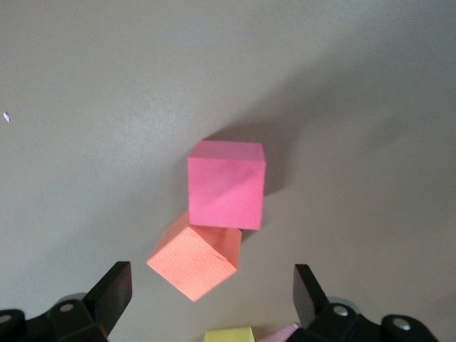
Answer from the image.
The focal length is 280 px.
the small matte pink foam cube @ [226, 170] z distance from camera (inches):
8.4
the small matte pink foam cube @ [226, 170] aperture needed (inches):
2.4
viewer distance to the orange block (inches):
9.6
